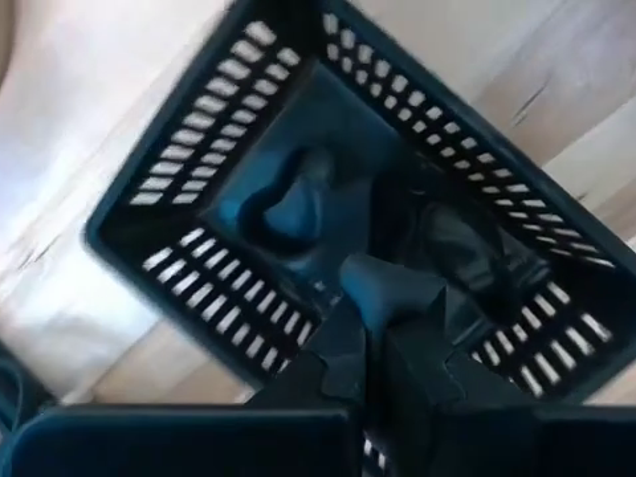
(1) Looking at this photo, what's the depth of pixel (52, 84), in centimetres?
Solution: approximately 19.3 centimetres
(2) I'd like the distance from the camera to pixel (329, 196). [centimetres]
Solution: approximately 17.3 centimetres
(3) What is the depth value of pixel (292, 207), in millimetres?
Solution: approximately 177 millimetres
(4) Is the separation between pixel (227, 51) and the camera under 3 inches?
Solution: no
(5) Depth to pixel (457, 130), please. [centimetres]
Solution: approximately 12.6 centimetres
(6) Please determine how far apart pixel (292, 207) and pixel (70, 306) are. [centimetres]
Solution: approximately 13.1 centimetres
